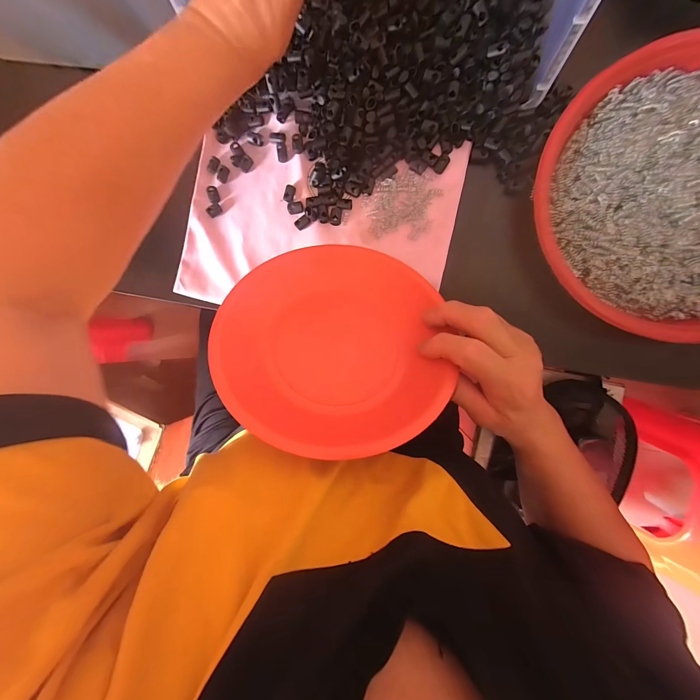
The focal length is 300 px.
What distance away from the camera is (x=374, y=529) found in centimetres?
19.8

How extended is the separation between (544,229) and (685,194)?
0.319 feet

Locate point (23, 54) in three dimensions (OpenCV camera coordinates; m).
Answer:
(-0.369, -0.334, 0.338)

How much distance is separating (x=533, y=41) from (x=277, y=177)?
24.0 cm

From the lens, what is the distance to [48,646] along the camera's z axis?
106 mm

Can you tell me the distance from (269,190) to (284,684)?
0.356 metres

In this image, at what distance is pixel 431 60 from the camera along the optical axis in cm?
25.5

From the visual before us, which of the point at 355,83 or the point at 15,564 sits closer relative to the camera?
the point at 15,564

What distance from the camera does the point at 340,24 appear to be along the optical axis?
25.5cm

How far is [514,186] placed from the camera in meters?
0.276

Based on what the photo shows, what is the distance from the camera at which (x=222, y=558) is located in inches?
6.12

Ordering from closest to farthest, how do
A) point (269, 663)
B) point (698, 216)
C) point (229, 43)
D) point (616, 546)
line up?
point (269, 663), point (229, 43), point (698, 216), point (616, 546)

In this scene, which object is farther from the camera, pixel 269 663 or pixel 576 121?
pixel 576 121

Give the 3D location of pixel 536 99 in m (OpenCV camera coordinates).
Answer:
(0.160, -0.214, 0.255)

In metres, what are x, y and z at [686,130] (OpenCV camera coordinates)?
(0.263, -0.171, 0.233)

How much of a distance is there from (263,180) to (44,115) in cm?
16.5

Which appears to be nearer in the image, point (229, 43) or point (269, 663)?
point (269, 663)

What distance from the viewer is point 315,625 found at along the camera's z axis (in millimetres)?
147

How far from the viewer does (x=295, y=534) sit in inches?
6.75

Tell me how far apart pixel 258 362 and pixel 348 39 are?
29.3cm

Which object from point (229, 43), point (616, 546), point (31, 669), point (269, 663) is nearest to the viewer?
point (31, 669)

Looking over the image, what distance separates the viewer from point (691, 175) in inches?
9.02

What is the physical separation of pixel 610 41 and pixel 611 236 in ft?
0.728
